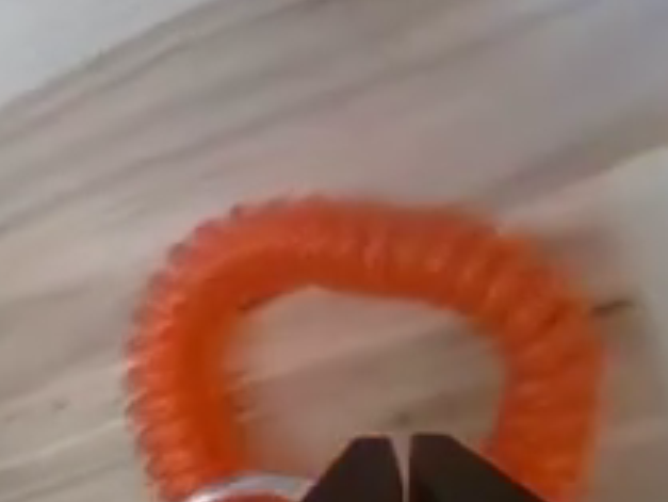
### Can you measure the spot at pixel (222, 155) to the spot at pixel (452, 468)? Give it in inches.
1.9 inches.

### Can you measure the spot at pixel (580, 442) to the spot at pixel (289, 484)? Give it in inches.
1.4 inches.

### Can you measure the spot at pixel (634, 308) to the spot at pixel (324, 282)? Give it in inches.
1.3 inches.

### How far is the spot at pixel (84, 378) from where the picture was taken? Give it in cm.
13.2 centimetres.

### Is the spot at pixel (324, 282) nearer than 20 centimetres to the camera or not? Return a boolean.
True

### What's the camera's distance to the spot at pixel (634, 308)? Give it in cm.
11.1 centimetres.

